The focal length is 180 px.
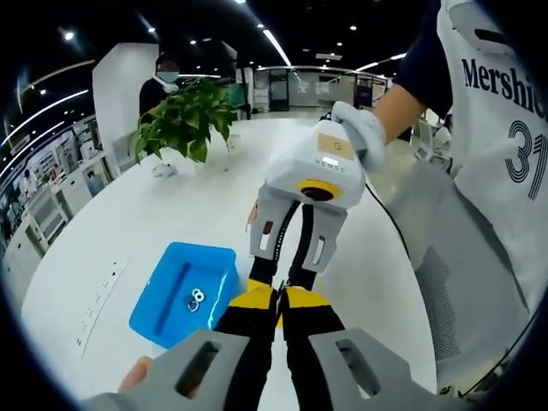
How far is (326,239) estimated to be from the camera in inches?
6.24

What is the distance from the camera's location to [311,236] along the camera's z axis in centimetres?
15.8

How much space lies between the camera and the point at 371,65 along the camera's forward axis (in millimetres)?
4027

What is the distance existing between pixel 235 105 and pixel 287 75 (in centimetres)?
641.7

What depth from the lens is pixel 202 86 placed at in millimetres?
462

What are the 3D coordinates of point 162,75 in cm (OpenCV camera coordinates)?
(-90.3, -102.7, 91.0)

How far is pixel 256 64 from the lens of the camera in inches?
194.95

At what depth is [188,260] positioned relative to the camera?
11.13 inches

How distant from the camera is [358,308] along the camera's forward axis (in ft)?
0.712

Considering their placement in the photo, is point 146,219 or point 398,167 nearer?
point 146,219

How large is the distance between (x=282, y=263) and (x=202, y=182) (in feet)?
1.302

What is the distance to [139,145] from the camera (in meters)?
0.406

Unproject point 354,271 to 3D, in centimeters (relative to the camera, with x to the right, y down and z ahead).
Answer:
(12.6, 10.5, 27.3)

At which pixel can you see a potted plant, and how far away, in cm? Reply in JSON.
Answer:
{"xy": [183, 120], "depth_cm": 41.4}

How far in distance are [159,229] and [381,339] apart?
0.486m

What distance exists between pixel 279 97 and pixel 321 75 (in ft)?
5.733

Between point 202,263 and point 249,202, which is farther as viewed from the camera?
point 249,202

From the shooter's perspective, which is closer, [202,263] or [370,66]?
[202,263]
